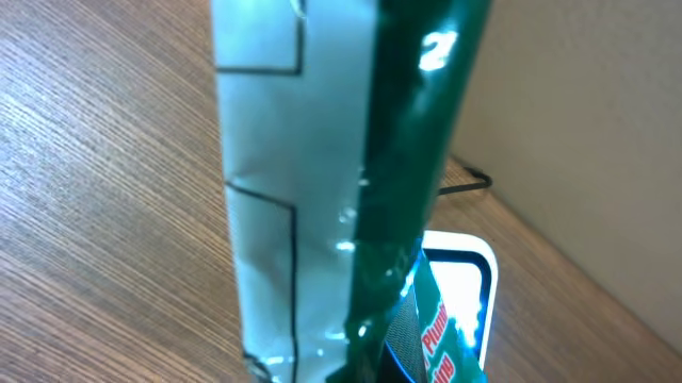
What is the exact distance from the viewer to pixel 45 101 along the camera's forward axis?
0.20 meters

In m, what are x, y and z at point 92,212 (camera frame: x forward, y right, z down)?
(0.191, -0.137, 0.012)

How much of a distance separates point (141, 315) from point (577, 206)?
317 mm

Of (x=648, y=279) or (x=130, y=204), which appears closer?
(x=130, y=204)

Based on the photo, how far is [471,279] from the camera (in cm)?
17.5

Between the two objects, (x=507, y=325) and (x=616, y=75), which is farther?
(x=507, y=325)

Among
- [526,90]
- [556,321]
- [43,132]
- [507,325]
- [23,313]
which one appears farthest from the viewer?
[556,321]

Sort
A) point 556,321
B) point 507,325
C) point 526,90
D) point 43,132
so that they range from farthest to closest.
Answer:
1. point 556,321
2. point 507,325
3. point 526,90
4. point 43,132

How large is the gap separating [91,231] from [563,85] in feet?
0.93

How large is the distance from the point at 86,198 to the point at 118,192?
0.02m

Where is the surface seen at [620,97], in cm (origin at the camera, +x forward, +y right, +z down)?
(19.2, 15.9, -5.3)

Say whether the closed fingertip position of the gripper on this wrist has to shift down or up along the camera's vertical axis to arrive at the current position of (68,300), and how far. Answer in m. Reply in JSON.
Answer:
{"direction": "down", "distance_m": 0.022}

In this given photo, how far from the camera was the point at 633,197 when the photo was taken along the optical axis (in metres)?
0.24

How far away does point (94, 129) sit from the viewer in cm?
20.2

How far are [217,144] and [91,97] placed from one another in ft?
0.25

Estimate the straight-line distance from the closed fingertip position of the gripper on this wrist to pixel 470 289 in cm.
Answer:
10.7

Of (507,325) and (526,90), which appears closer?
(526,90)

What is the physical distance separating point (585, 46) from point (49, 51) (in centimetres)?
30.3

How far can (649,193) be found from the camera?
0.23 meters

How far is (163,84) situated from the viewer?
224 mm

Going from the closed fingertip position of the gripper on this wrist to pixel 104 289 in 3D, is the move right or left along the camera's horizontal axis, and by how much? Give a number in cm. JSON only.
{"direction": "left", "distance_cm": 12.5}

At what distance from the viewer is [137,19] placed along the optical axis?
0.23m

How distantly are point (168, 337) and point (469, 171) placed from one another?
0.26 meters

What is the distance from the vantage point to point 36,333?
169 millimetres

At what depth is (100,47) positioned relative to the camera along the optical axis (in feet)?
0.70

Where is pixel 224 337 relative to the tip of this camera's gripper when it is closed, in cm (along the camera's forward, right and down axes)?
(10.6, -6.6, 5.1)

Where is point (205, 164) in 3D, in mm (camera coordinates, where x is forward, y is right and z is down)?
(222, -85, -17)
